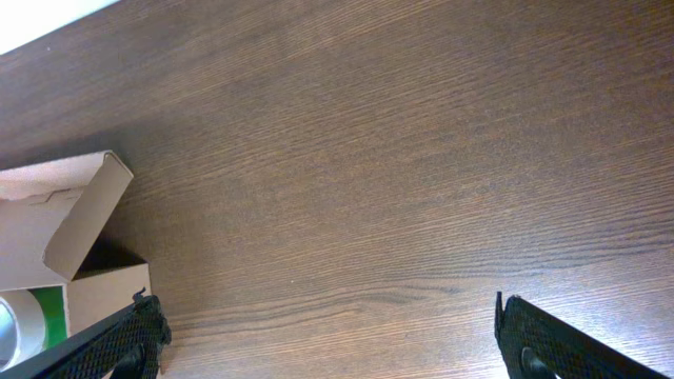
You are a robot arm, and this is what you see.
If we only count the gripper's forward direction, how far is the pale tape roll from the fingertips?
approx. 19.5cm

The pale tape roll sideways from the fingers: how far?
left: 32.6cm

